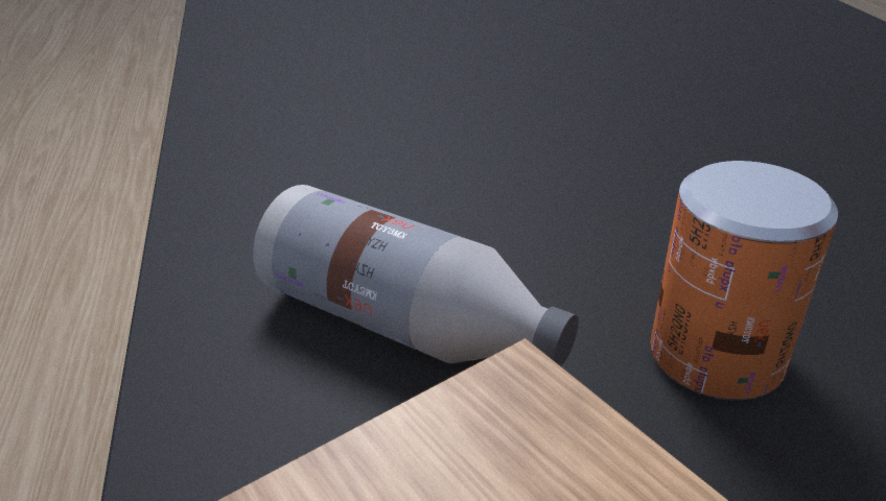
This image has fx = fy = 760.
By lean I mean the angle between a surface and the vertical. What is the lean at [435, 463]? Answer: 90°
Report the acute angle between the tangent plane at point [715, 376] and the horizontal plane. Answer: 90°
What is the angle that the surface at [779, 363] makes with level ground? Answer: 89°
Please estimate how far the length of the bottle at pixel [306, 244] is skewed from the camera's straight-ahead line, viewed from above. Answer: 57°
